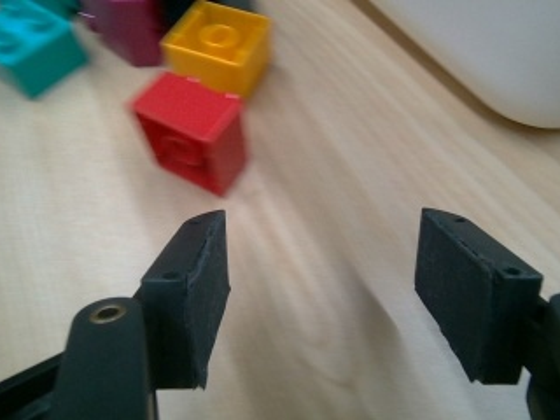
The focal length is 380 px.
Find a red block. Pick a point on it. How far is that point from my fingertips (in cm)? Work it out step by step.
Where the fingertips would meet: pixel (321, 232), depth ≈ 11.2 cm
Red block: pixel (188, 116), depth ≈ 12.1 cm
Ahead = object depth - fingertip depth = 12.1 - 11.2 = 0.9 cm
Right of the fingertips ≈ -4.2 cm
Down from the fingertips ≈ -3.6 cm
Distance = √(ahead² + right² + down²) = √(0.9² + (-4.2)² + (-3.6)²) = 5.6 cm
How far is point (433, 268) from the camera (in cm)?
8.8
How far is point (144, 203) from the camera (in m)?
0.138
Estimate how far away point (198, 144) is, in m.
0.119
